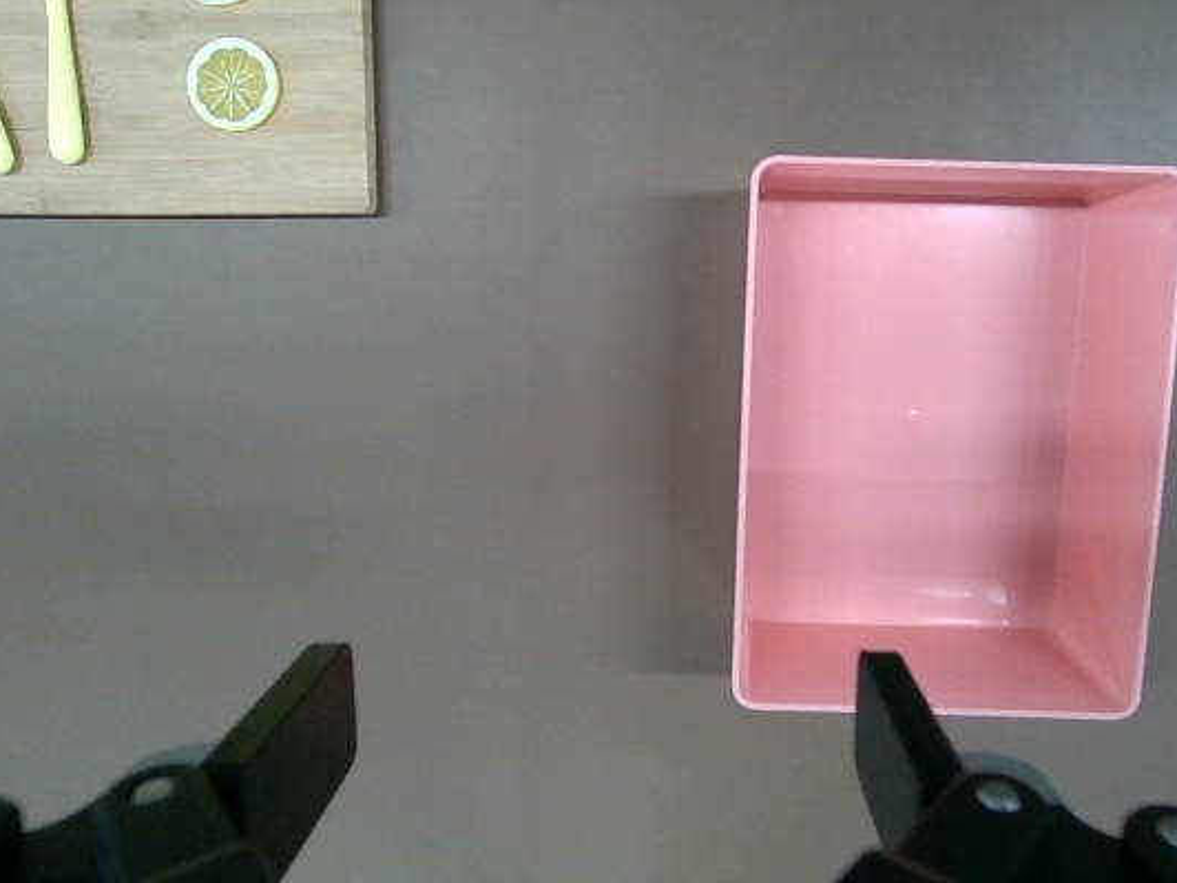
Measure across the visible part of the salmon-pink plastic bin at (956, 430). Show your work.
True span ≈ 25.5 cm
Edges: (742, 430), (1167, 445)
Apparent span = √((1167 - 742)² + (445 - 430)²) = 425 px
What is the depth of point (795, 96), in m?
0.558
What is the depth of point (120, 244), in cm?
57.8
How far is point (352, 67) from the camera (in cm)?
55.1
